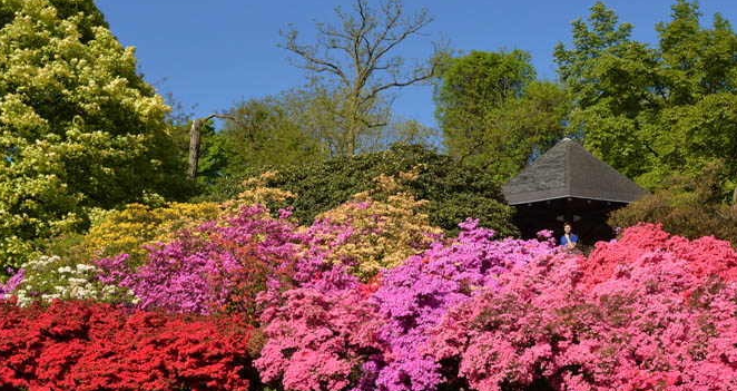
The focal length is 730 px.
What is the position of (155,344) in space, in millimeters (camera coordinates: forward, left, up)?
(9311, 2639, -1852)

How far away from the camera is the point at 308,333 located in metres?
8.98

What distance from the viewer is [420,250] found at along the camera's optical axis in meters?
11.9

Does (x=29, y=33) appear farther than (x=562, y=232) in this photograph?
No

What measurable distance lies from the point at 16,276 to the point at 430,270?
6.83 metres

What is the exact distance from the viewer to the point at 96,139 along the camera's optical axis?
587 inches

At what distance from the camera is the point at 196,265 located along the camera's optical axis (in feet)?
37.0

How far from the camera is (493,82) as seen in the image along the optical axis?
44.0m

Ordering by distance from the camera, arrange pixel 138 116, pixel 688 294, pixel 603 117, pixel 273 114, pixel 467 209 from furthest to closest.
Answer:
pixel 273 114 > pixel 603 117 > pixel 138 116 > pixel 467 209 > pixel 688 294

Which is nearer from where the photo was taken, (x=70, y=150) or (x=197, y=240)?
(x=197, y=240)

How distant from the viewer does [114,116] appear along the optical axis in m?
15.9

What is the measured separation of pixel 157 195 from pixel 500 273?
909 cm

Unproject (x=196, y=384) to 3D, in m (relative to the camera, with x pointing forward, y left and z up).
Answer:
(9.03, 2.07, -2.28)

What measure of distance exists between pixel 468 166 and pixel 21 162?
8.73 m

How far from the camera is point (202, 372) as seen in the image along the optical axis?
8.89m

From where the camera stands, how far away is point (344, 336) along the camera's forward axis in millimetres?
9043

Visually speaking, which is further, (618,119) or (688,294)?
(618,119)

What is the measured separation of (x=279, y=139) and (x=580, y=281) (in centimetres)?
2137

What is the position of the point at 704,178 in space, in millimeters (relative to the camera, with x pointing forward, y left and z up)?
(13381, -6331, 311)

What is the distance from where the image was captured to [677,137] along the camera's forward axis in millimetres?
27431

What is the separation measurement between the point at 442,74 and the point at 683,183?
15186 millimetres

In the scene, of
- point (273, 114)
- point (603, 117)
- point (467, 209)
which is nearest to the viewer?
point (467, 209)

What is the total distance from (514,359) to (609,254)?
2878mm
